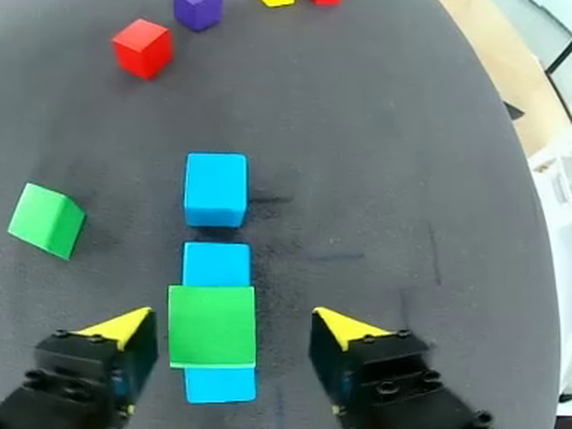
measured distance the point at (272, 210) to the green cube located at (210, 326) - 0.093 meters
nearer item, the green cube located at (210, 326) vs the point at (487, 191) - the green cube located at (210, 326)
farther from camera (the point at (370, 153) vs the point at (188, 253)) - the point at (370, 153)
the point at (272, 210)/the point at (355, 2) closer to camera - the point at (272, 210)
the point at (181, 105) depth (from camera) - 0.193 meters
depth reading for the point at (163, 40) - 0.183 meters
